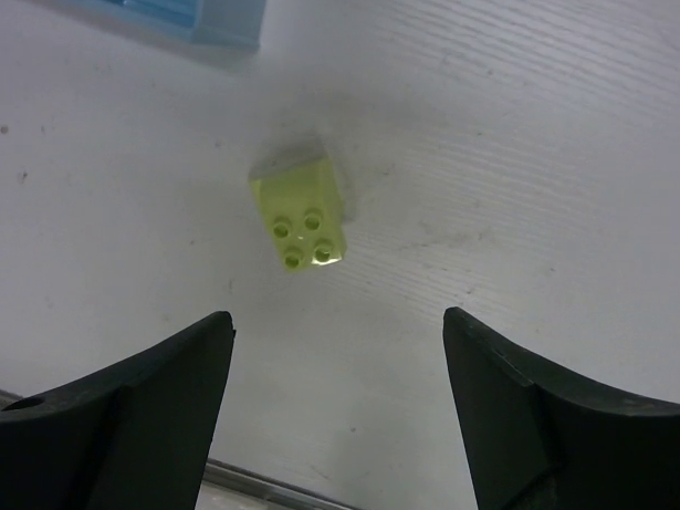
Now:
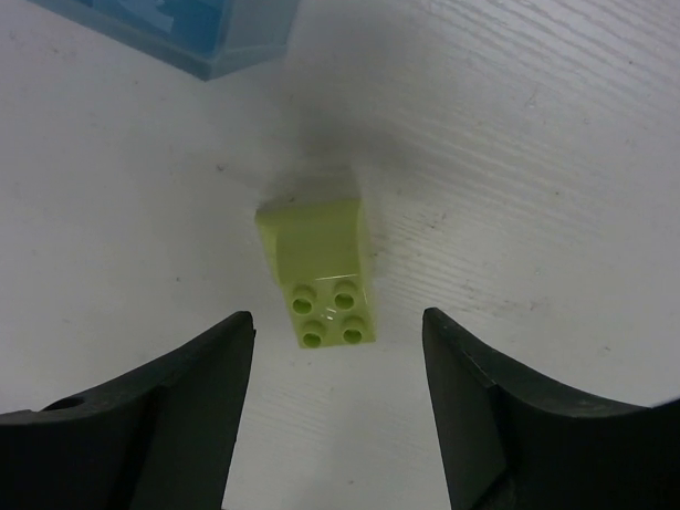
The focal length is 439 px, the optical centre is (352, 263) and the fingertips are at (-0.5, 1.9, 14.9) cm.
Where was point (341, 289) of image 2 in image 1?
[309, 214]
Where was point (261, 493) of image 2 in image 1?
[274, 448]
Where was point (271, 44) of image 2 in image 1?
[244, 37]
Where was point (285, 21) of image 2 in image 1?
[253, 22]
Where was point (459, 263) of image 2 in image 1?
[412, 204]
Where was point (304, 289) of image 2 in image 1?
[282, 220]
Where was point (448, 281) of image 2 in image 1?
[404, 220]
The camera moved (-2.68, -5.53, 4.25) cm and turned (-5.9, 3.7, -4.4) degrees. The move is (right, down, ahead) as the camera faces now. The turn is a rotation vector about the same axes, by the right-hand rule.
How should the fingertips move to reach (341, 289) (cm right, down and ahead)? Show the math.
Same point in image 1: (309, 214)
Lens distortion: small
With the camera's turn undone = (309, 214) rotated by (5.9, -3.7, 4.4) degrees = (285, 163)
Shift in y = 163 - 289 = -126 px
Pixels from centre = 163 - 263 = -100 px
Depth = (focal length × move down - pixels from centre × move ahead) / shift = (439 × (-5.53) - (-100) × 4.25) / (-126) = (-2427.67 - (-425)) / (-126) = -2002.67 / (-126) = 15.9 cm
Right of the camera = (x - centre x) × depth / focal length = (341 - 352) × 15.9 / 439 = -0.4 cm
Down from the camera = (y - centre y) × depth / focal length = (289 - 263) × 15.9 / 439 = 0.9 cm
Offset = (right, down, depth) - fingertips = (-0.4, 0.9, 15.9) - (-0.5, 1.9, 14.9) = (0.1, -1.0, 1.0) cm
Between the fingers? maybe
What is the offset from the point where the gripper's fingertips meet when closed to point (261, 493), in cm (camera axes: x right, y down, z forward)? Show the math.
Same point in image 1: (274, 448)
Lens distortion: small
With the camera's turn undone = (274, 448) rotated by (5.9, -3.7, 4.4) degrees = (236, 392)
Shift in y = 392 - 493 = -101 px
Pixels from centre = 392 - 263 = 129 px
Depth = (focal length × move down - pixels from centre × move ahead) / shift = (439 × (-5.53) - 129 × 4.25) / (-101) = (-2427.67 - 548.25) / (-101) = -2975.92 / (-101) = 29.5 cm
Right of the camera ≈ -6.2 cm
Down from the camera ≈ 15.7 cm
Offset = (right, down, depth) - fingertips = (-6.2, 15.7, 29.5) - (-0.5, 1.9, 14.9) = (-5.7, 13.8, 14.6) cm
Between the fingers? no
